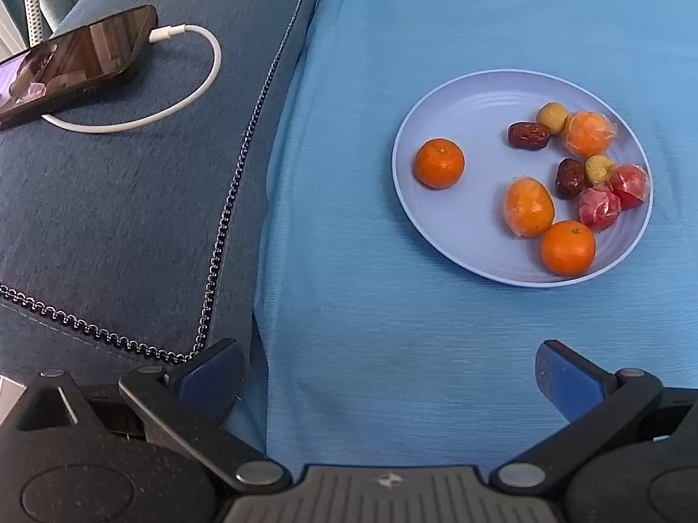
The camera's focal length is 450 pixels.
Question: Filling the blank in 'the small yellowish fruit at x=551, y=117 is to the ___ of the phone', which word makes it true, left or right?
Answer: right

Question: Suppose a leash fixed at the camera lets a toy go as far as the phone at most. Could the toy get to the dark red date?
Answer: no

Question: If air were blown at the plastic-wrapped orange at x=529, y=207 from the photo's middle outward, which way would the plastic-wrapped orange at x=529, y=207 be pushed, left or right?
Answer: right

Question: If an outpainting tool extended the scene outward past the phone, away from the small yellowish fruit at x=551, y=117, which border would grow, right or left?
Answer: left

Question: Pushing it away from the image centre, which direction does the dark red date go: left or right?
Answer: right

